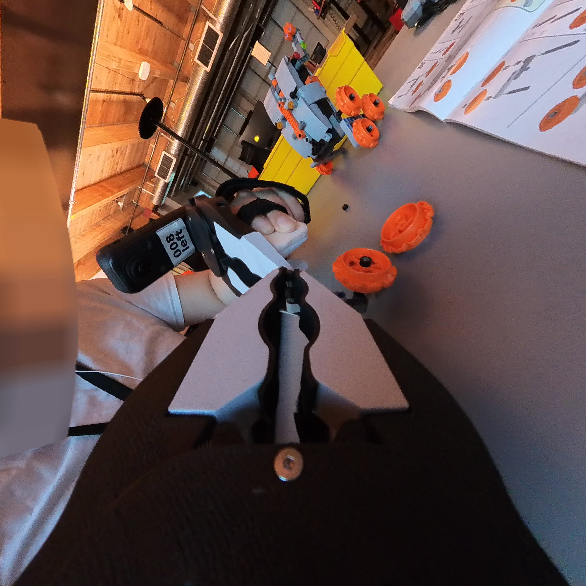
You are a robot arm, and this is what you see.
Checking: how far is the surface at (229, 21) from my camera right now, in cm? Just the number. 480.4
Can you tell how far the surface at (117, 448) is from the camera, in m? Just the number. 0.056
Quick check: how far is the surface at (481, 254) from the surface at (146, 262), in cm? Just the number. 24.5
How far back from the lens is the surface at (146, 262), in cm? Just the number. 21.9
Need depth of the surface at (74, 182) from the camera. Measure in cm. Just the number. 269.3
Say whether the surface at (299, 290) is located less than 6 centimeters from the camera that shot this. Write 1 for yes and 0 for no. 0
